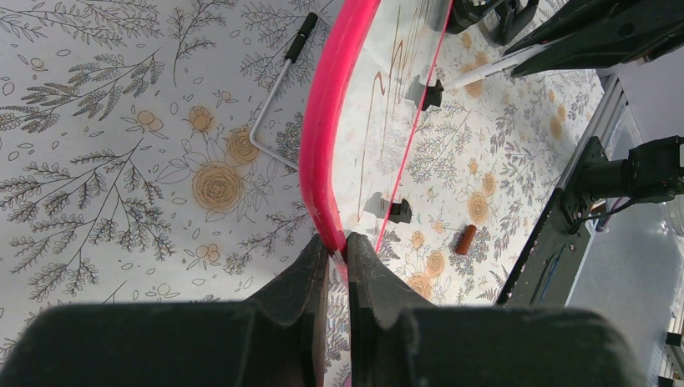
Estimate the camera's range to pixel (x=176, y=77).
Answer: Somewhere near 277 millimetres.
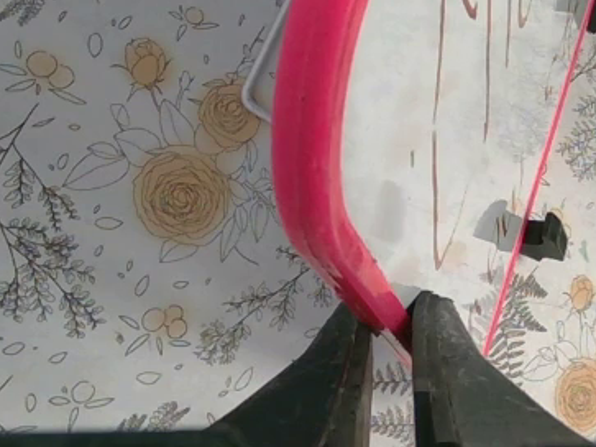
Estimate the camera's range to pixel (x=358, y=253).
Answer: Somewhere near 90 millimetres.
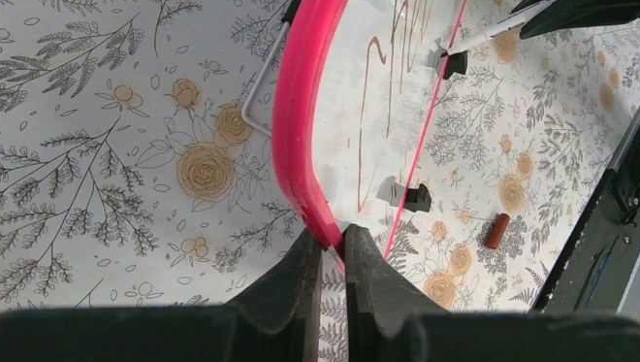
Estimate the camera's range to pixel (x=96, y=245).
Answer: Somewhere near 259 millimetres.
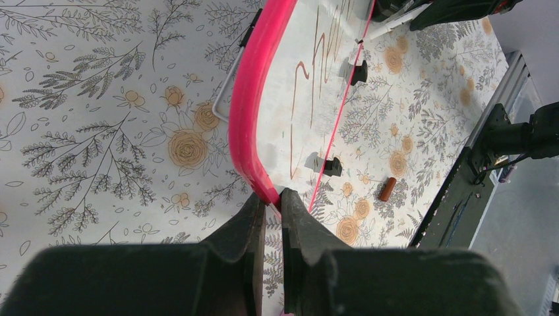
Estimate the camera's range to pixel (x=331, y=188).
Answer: Somewhere near 381 millimetres.
